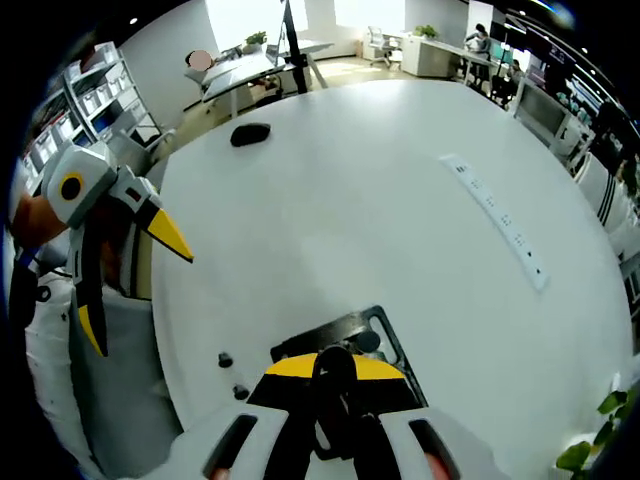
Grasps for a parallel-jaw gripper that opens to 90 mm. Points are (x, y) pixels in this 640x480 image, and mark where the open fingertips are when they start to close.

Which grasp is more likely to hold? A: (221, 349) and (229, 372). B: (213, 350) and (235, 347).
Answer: A

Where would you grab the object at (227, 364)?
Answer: [[224, 340], [229, 380]]

